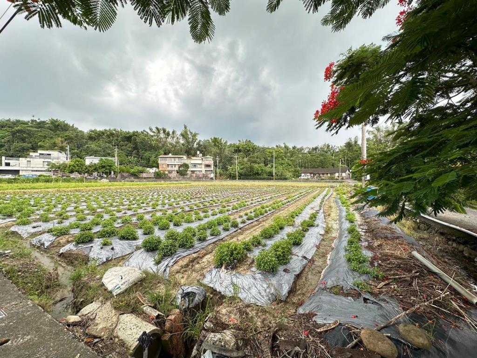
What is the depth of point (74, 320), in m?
2.609
